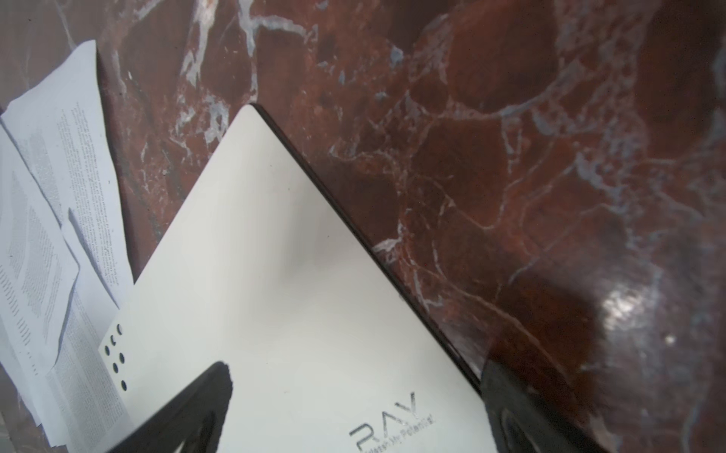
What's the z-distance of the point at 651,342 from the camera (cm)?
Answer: 7.3cm
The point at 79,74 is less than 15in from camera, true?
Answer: Yes
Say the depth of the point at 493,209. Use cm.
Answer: 8.7cm
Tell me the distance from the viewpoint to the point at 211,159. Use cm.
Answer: 14.7cm
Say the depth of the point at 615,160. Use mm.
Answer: 72mm
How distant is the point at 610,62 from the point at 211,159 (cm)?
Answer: 17.1cm
